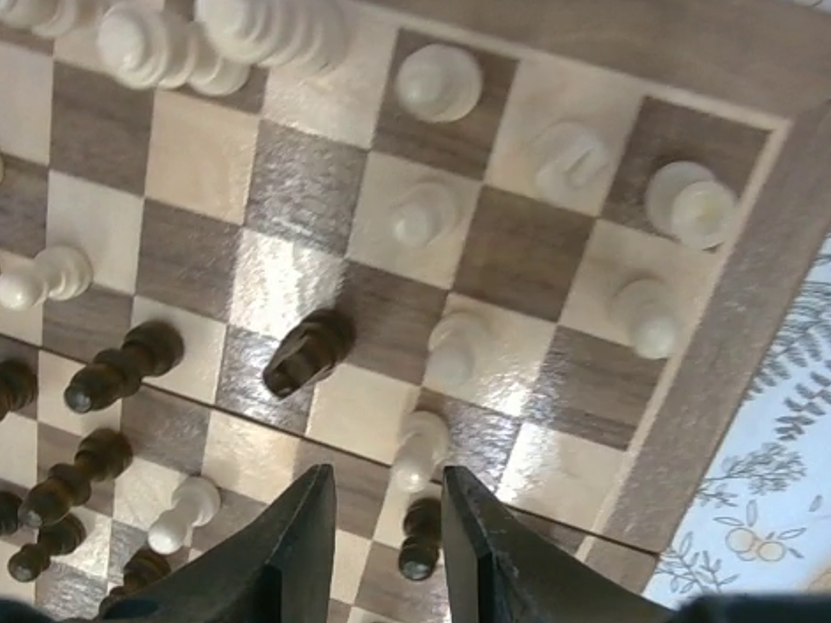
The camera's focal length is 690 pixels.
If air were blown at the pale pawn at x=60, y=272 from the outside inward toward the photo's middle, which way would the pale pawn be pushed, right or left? Right
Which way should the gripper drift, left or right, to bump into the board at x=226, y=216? Left
